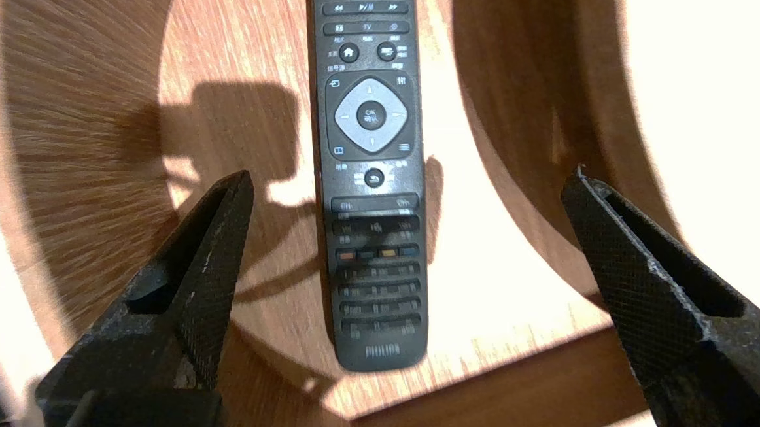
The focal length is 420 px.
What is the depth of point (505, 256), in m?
0.231
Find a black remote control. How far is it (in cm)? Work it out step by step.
Location: (370, 184)
Endpoints: (320, 164), (423, 160)
Span in pixels = sqrt((423 - 320)^2 + (164 - 160)^2) = 103 px
Actual span: about 4.7 cm
Depth = focal length * actual span / span in pixels = 420 * 4.7 / 103 = 19.2 cm
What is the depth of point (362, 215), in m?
0.191
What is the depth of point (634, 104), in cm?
12.5
